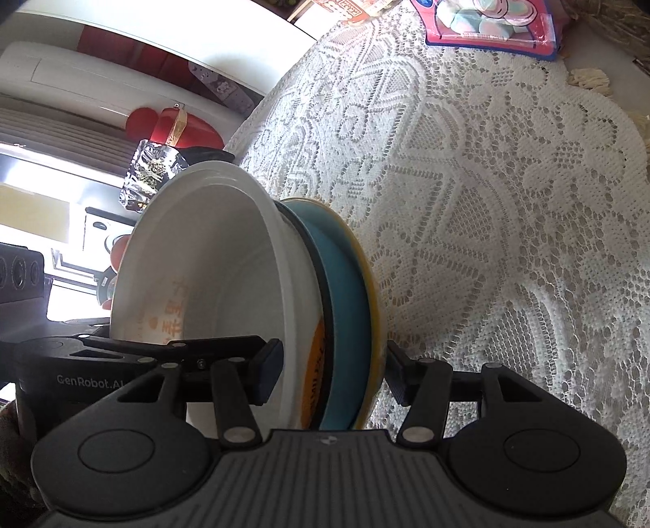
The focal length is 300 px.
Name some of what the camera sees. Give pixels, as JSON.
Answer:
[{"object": "yellow plate", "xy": [372, 284]}]

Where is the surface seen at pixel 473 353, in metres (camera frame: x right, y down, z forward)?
(0.070, 0.038, 0.132)

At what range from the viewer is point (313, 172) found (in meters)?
0.271

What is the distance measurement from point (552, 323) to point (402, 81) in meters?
0.209

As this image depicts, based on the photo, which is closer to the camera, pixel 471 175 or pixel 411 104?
pixel 471 175

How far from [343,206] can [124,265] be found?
0.160 m

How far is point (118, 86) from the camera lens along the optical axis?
1.078 metres

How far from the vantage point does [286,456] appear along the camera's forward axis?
1.89 inches

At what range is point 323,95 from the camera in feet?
0.963

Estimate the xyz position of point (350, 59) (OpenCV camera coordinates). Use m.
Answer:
(0.024, -0.240, 0.277)

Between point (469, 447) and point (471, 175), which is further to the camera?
point (471, 175)

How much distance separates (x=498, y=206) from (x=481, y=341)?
69 mm

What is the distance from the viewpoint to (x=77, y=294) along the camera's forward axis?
7.582 feet

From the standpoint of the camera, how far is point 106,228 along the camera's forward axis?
62.76 inches

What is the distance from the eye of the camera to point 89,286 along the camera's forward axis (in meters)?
2.332

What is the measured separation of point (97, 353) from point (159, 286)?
5.5 centimetres

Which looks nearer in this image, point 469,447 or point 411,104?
point 469,447

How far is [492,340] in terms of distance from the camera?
0.126 metres
